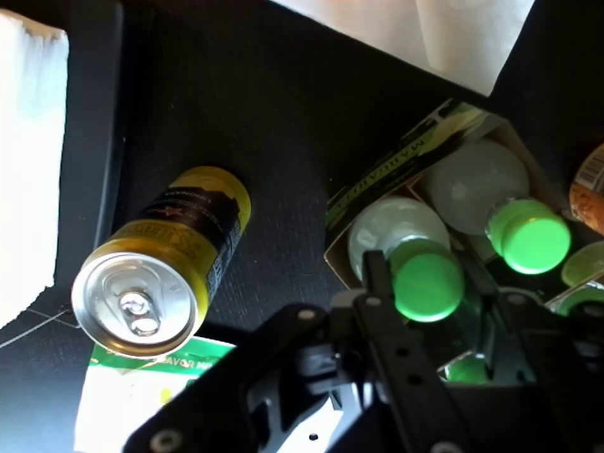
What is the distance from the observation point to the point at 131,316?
21.3 cm

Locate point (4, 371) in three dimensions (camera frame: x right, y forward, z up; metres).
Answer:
(-0.253, 0.416, -0.124)

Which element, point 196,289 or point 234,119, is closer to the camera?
point 196,289

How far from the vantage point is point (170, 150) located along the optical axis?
0.334m

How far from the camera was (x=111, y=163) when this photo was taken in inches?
12.08

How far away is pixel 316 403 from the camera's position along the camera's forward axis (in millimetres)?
123

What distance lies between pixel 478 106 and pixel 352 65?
0.091 metres

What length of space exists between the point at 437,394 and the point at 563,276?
0.134m

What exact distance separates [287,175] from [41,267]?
172mm

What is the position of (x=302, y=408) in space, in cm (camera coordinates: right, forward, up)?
(0.0, 11.9, -4.7)

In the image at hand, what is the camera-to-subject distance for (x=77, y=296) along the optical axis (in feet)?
0.697

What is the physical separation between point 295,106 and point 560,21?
7.09 inches

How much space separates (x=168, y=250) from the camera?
21.0cm

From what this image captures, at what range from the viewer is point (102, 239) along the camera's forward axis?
329 millimetres

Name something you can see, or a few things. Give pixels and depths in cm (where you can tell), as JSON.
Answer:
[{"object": "yellow-and-black metal can", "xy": [164, 251], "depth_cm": 20.7}, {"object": "creased white paper sheet", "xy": [435, 38], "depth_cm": 28.4}, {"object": "dark printed cardboard crate", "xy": [397, 166], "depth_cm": 26.6}, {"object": "small whitish see-through bottle", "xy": [428, 285]}]

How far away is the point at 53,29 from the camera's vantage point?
0.257 meters

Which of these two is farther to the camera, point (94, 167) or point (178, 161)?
point (178, 161)

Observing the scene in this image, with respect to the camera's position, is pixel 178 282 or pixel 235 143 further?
pixel 235 143
